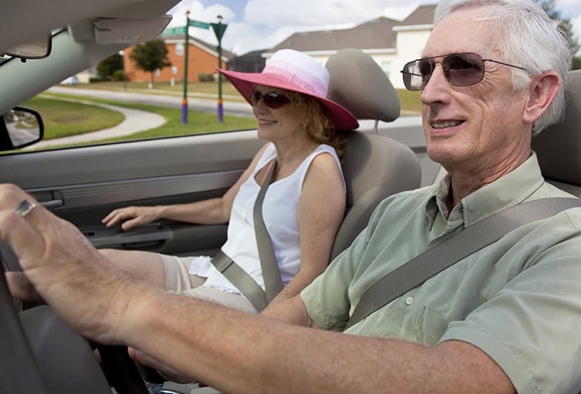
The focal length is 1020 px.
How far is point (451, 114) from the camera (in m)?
2.218
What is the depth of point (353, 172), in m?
2.945
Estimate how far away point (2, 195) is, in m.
1.725
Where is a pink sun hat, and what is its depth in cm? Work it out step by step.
Position in the image: (295, 81)
Endpoints: (218, 69), (358, 123)
Apparent size = √((358 - 218)² + (123 - 69)²) = 150 px
True size ≈ 43.4 cm
Depth = focal length · true size / apparent size = 1020 · 43.4 / 150 = 295.1 cm
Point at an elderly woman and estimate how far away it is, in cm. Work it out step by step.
Position in the image: (285, 197)
Endpoints: (192, 295), (328, 76)
Apparent size = √((328 - 192)² + (295 - 76)²) = 258 px
True size ≈ 73.6 cm
Depth = focal length · true size / apparent size = 1020 · 73.6 / 258 = 291.0 cm
